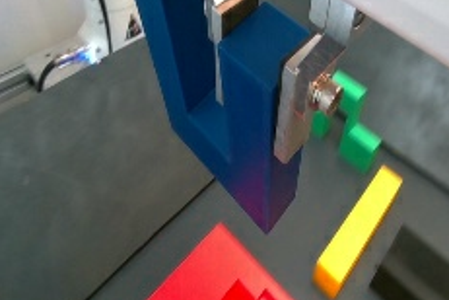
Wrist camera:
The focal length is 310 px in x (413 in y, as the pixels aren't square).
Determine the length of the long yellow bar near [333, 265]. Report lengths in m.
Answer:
0.204
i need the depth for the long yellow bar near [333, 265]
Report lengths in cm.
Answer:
41.5
